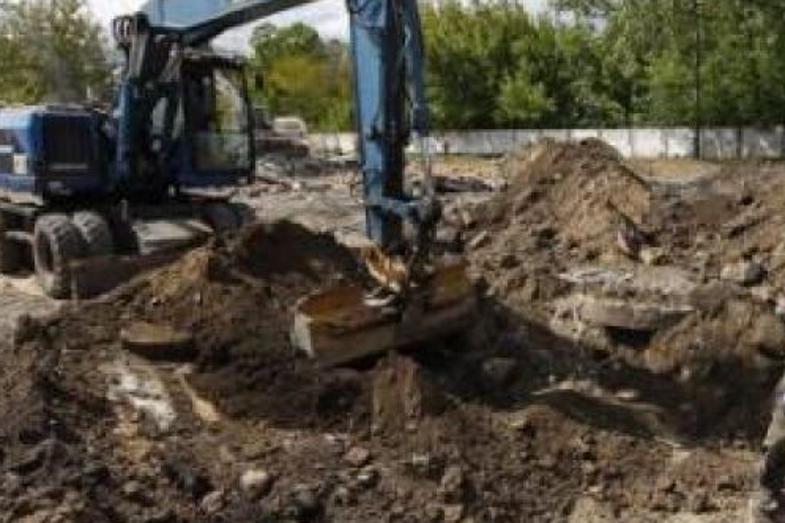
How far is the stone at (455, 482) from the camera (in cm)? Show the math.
Edges: (455, 465), (455, 503)
Actual span ≈ 23.2 cm
Apparent span = 503 - 465 = 38 px
Focal length ≈ 1010 px
Depth = focal length · actual span / apparent span = 1010 · 23.2 / 38 = 616.6 cm
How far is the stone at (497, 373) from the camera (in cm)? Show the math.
Edges: (481, 369), (517, 369)
Actual span ≈ 28.9 cm
Apparent span = 517 - 481 = 36 px
Depth = focal length · actual span / apparent span = 1010 · 28.9 / 36 = 810.8 cm
